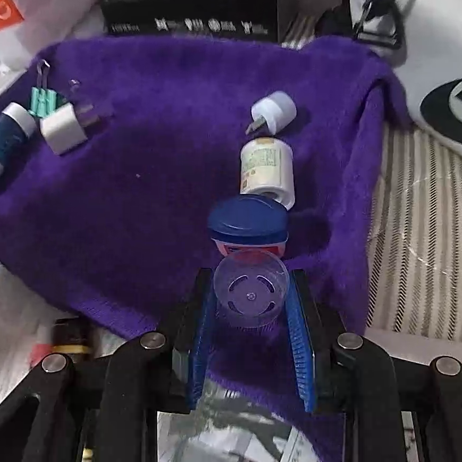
Which side of the blue-lidded jar, left or right in the camera view, faces away from the dark tube? Answer in JSON. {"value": "right"}
If the dark tube and the blue-lidded jar swapped places, which one would move leftward in the picture, the blue-lidded jar or the dark tube? Answer in JSON. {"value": "the blue-lidded jar"}
Suppose the image is a map with north at the top. Is the dark tube north of the blue-lidded jar? Answer in JSON. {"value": "no"}
For a loop over y counting down from height-1 in top-left-origin pixel coordinates, which is reached first, the blue-lidded jar or the dark tube? Answer in JSON. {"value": "the dark tube"}
